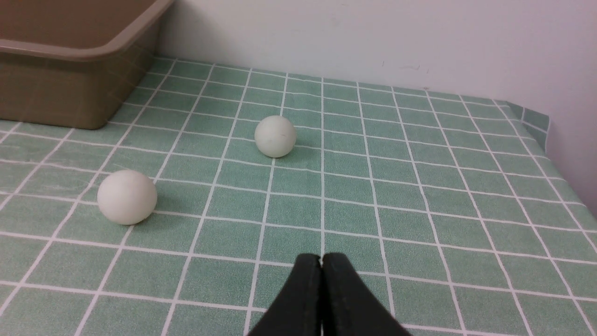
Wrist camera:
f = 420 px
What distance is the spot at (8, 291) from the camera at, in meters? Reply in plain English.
In camera coordinates, the spot at (8, 291) has a depth of 0.264 m.

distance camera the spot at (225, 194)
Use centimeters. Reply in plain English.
The range from the camera to the spot at (225, 194) is 36.3 cm.

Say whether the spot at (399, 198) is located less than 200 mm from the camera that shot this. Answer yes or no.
no

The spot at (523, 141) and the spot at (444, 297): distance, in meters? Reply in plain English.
The real-world distance between the spot at (523, 141) and the spot at (444, 297) is approximately 0.291 m.

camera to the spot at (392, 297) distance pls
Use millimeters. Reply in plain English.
In this image, the depth of the spot at (392, 297) is roughly 301 mm.

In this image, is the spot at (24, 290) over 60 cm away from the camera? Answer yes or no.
no

